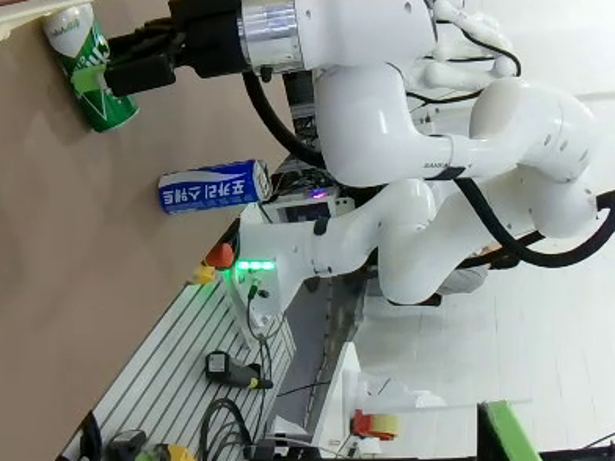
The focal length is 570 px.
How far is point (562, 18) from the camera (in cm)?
311.3
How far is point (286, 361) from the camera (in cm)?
135.8
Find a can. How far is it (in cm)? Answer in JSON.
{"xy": [232, 184], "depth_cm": 65.7}
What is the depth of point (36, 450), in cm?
47.8
